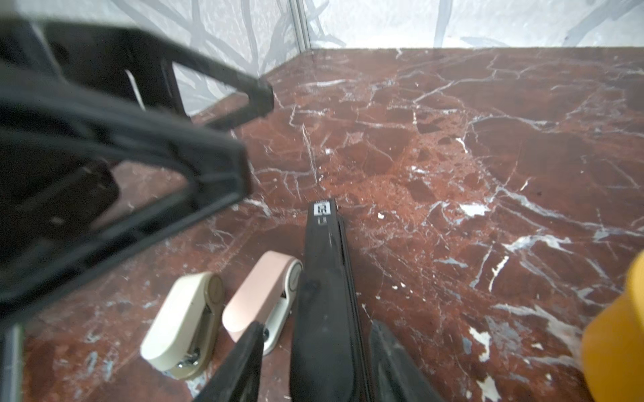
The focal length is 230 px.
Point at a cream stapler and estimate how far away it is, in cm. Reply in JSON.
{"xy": [177, 346], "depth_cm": 14.1}
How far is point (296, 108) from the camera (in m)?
0.412
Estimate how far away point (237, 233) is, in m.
0.240
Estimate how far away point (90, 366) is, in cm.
18.0
